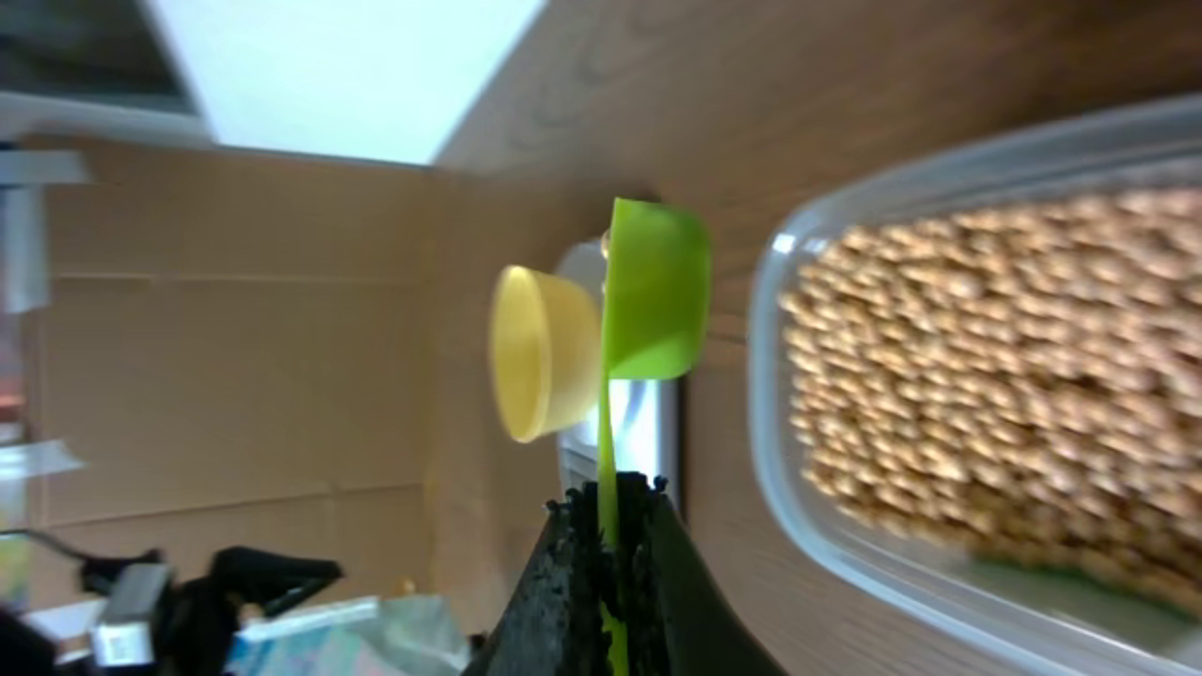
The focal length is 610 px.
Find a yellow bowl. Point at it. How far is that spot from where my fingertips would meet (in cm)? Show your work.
Where the fingertips would meet: at (593, 558), depth ≈ 9.5 cm
Yellow bowl: at (545, 335), depth ≈ 36.4 cm
Forward = object depth − fingertip depth = 36.4 − 9.5 = 26.9 cm
Right of the fingertips ≈ -2.9 cm
Down from the fingertips ≈ -3.5 cm
Distance = √(forward² + right² + down²) = √(26.9² + (-2.9)² + (-3.5)²) = 27.3 cm
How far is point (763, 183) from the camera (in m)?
0.316
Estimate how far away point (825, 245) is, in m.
0.194
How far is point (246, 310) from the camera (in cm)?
104.0
